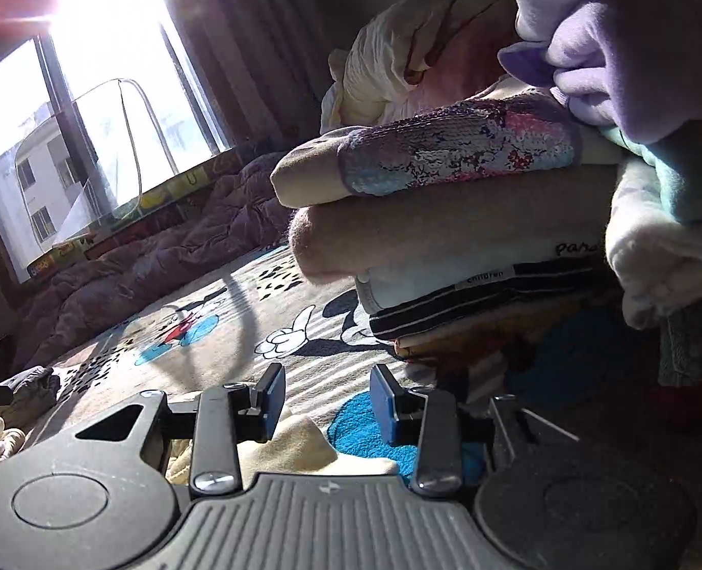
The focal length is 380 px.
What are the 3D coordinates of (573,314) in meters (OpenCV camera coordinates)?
(0.164, 0.021, 0.244)

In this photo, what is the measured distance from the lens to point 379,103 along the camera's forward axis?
26.07 inches

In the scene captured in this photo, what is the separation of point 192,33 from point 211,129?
51.5cm

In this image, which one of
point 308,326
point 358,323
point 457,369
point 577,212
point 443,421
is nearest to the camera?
point 443,421

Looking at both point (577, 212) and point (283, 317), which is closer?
point (577, 212)

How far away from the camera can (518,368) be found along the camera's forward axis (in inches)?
8.95

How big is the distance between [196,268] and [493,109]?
1.252 metres

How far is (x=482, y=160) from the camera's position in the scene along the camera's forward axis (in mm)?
191

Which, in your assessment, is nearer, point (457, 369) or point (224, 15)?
point (457, 369)

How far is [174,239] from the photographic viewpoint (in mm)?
1398

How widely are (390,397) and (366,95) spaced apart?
2.199 ft

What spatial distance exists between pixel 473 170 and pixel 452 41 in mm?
368

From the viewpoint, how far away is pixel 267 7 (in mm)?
1404

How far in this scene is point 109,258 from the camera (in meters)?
1.387

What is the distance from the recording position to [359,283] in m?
0.271

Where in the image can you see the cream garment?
[301,442]

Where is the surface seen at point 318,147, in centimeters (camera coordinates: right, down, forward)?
(-1.9, -8.5, 22.4)

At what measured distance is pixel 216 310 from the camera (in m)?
0.701
